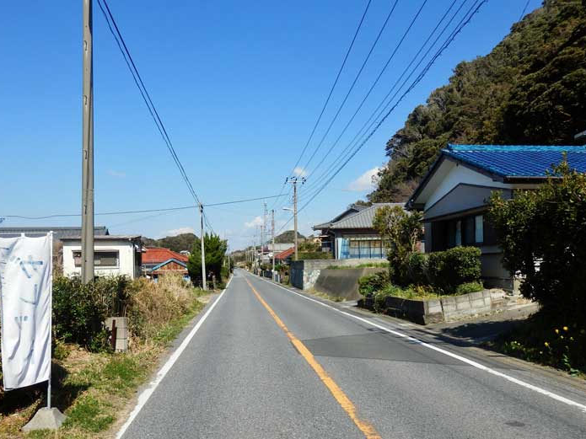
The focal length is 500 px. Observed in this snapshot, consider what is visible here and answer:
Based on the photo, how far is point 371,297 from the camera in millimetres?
20294

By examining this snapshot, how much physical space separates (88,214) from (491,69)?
50.6m

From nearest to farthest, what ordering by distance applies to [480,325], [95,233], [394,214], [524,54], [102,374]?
[102,374], [480,325], [394,214], [524,54], [95,233]

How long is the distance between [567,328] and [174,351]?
295 inches

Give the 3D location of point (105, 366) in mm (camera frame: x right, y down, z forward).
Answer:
(-3003, 2369, 8011)

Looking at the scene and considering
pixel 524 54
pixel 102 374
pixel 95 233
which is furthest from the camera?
pixel 95 233

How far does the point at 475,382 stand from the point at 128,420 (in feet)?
15.4

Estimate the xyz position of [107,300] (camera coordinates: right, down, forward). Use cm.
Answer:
(-373, 163, 1004)

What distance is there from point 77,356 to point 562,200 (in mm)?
8655

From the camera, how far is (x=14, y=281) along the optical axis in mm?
4950

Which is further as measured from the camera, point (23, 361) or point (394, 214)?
point (394, 214)

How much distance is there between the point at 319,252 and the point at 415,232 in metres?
37.4

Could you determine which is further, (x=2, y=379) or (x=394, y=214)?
(x=394, y=214)

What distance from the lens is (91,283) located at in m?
9.52

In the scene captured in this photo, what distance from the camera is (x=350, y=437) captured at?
191 inches

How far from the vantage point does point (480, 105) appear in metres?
44.8

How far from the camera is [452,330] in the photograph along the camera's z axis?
12602mm

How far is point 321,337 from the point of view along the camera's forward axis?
39.4 ft

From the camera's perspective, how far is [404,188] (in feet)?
180

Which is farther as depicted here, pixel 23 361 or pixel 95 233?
pixel 95 233

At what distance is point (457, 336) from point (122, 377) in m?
7.69

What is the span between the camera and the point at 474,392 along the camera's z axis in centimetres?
652

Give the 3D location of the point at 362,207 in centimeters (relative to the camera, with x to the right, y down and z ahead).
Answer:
(783, -132, 5588)
